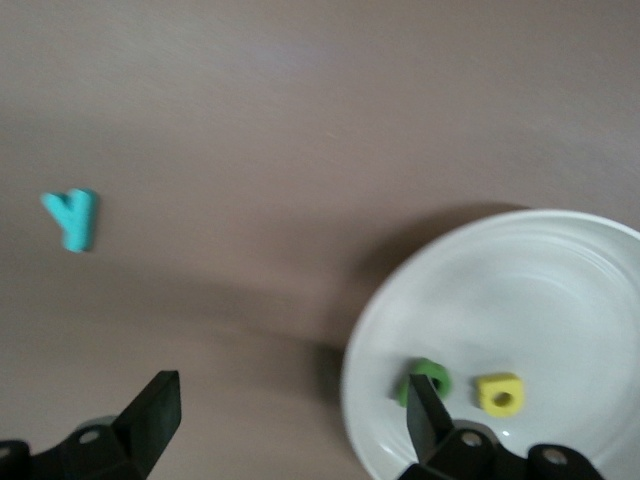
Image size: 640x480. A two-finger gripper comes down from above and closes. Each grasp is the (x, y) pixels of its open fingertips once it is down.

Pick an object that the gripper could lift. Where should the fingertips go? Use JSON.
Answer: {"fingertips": [[13, 174], [130, 251]]}

